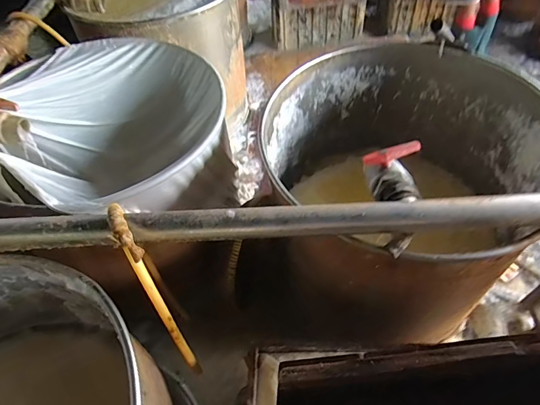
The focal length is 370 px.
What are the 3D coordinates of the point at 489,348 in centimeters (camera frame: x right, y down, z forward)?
(35.3, 23.6, 60.2)

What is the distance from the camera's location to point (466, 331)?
1.343 metres

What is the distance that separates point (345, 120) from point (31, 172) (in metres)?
1.087

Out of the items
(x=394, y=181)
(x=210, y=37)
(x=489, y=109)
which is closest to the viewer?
(x=394, y=181)

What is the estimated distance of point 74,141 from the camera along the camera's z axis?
1.260 m

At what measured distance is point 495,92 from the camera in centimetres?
115.9

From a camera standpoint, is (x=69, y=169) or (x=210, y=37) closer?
(x=69, y=169)

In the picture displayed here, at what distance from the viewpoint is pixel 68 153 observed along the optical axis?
1.270m

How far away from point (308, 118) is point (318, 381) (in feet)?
3.125

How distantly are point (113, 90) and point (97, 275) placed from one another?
63.0cm

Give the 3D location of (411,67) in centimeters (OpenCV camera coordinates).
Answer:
(48.6, -46.3, 128.6)

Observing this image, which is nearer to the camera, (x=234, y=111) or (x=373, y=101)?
(x=373, y=101)

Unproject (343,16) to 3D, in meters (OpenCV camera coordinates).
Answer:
(0.490, -1.246, 2.509)

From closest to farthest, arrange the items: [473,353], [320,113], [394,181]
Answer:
[473,353]
[394,181]
[320,113]

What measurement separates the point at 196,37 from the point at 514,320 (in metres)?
1.687

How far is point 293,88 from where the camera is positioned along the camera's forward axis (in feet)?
3.949

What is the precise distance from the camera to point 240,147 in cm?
207.7

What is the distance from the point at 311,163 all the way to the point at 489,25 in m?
1.485

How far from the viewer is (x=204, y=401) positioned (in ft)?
4.232

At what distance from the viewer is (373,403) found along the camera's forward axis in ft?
1.951

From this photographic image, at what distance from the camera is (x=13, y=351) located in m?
1.078

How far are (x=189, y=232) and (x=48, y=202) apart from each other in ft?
1.371

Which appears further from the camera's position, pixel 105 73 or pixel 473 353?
pixel 105 73
